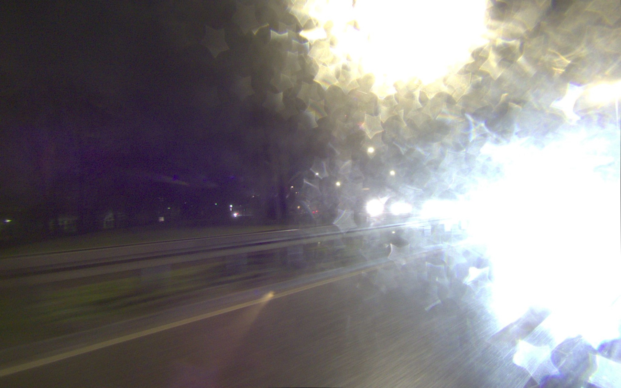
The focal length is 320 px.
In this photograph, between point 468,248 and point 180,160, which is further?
point 180,160

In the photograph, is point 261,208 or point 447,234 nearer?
point 447,234

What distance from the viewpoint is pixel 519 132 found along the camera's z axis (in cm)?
5362

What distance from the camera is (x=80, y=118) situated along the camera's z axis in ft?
188

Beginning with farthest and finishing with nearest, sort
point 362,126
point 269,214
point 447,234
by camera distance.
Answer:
1. point 269,214
2. point 447,234
3. point 362,126

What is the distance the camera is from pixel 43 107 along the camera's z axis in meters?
55.6

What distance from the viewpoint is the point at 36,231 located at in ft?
156

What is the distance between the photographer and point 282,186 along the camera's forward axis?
22.7 metres

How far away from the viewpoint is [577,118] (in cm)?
6425

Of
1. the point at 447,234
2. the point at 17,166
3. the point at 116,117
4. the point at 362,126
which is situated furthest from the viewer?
the point at 116,117

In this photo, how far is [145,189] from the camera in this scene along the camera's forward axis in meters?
52.0

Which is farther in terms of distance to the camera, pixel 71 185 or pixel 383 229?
pixel 71 185

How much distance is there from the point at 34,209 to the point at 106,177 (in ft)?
33.1

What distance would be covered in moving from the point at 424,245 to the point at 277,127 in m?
16.1

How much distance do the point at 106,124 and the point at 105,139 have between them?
3.39m

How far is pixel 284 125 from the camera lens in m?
23.5

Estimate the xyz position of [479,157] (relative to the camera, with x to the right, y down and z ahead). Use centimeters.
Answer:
(3139, -575, 5830)

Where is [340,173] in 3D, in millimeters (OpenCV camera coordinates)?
(928, -440, 8839)

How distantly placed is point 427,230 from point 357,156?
14.7 feet

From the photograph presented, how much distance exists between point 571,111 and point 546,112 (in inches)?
160

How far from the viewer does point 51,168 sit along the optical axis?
4194 cm

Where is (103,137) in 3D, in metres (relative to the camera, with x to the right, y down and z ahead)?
(-39.18, -9.75, 61.82)

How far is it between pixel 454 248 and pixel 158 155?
74417mm
